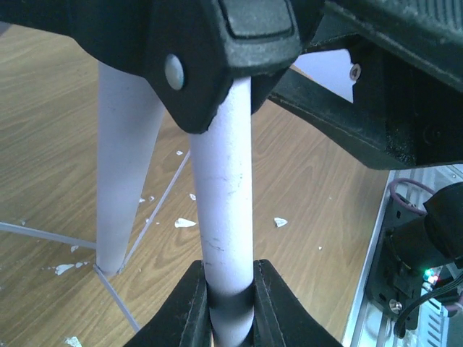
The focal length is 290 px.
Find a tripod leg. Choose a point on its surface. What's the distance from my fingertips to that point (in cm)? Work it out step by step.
Where the fingertips would meet: pixel (232, 278), depth: about 9.5 cm
Tripod leg: pixel (221, 151), depth: about 6.1 cm
Forward = object depth - fingertip depth = 6.1 - 9.5 = -3.4 cm
Right of the fingertips: about -0.3 cm
Down from the fingertips: about -4.0 cm
Straight-line distance = sqrt(forward^2 + right^2 + down^2) = sqrt((-3.4)^2 + (-0.3)^2 + (-4.0)^2) = 5.3 cm
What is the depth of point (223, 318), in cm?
5.9
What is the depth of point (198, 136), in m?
0.06
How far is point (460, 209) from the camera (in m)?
0.30
